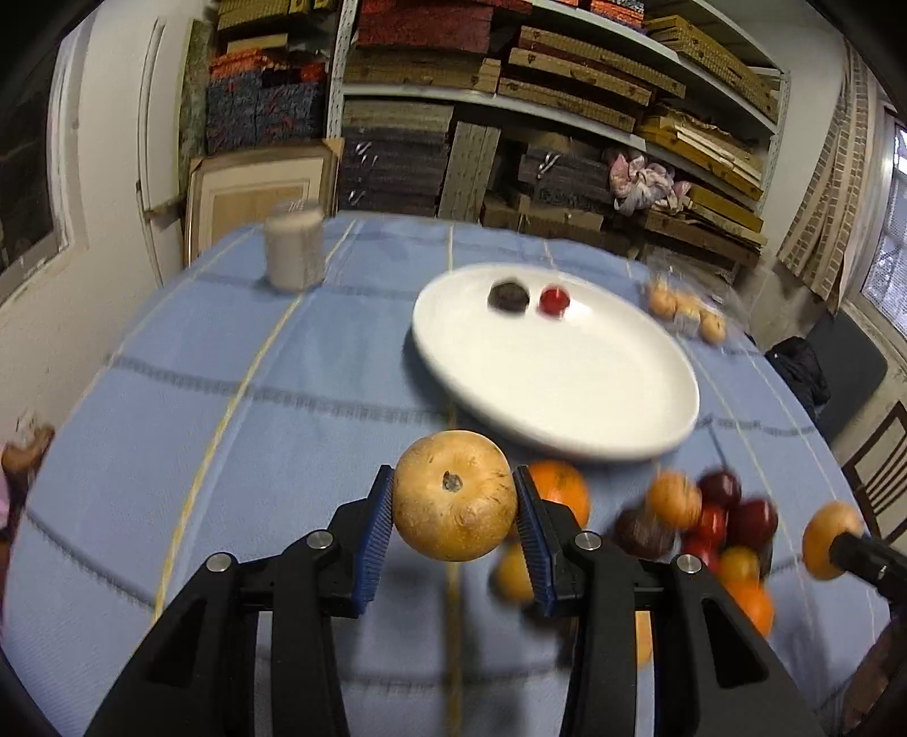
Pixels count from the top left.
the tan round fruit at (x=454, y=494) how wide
3.9 cm, roughly.
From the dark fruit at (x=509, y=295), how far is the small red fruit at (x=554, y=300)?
That's roughly 4.9 cm.
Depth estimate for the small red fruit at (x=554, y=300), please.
Somewhere near 34.2 cm.
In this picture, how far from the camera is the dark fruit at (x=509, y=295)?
33.5 cm.
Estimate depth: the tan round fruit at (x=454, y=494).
Somewhere near 10.1 cm.
